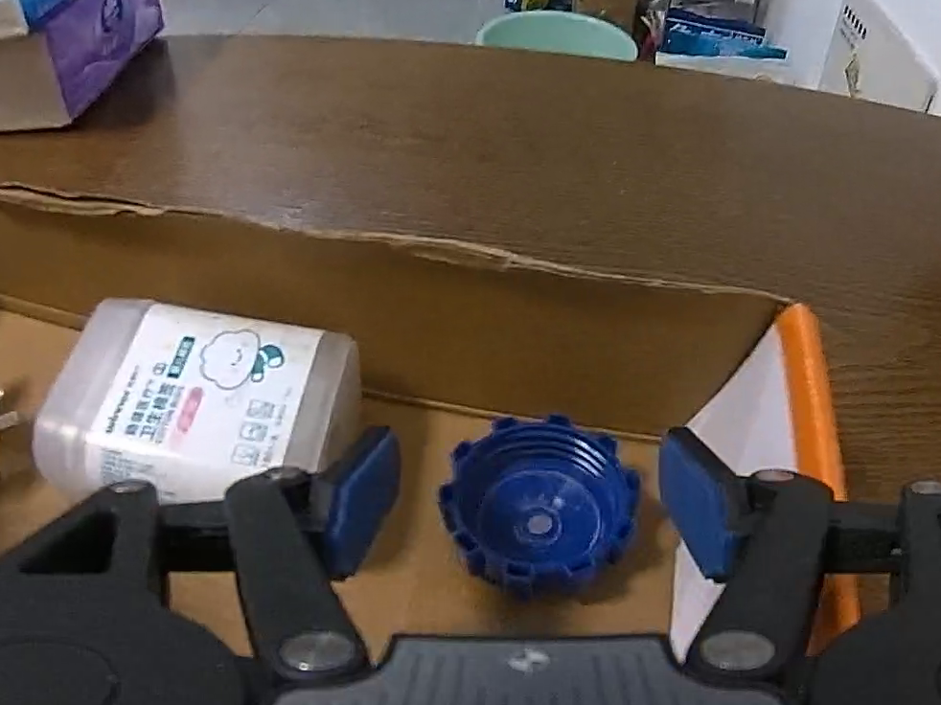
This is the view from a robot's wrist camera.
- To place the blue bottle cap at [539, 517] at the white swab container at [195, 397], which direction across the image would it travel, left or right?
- Left.
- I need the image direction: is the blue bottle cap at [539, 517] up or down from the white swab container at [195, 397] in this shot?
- Down.
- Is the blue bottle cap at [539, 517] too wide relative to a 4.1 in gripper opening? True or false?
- False.
